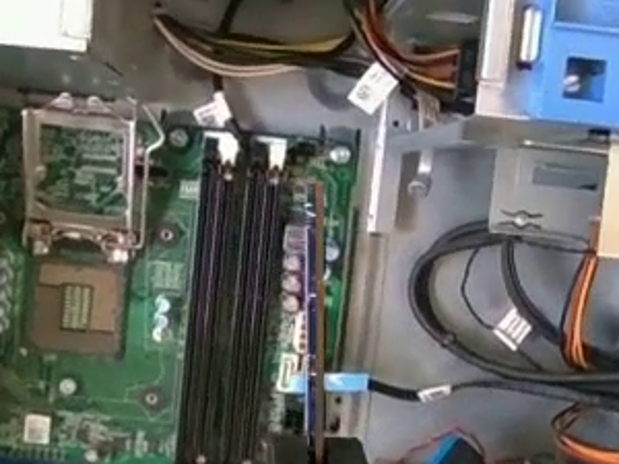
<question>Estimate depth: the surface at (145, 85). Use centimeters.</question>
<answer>33.6 centimeters</answer>
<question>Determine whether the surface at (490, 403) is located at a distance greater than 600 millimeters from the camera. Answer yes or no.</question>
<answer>No</answer>
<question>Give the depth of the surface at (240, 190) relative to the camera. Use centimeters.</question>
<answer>35.9 centimeters</answer>
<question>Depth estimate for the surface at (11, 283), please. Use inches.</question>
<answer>14.2 inches</answer>
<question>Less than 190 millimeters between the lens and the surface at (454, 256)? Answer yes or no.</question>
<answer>No</answer>
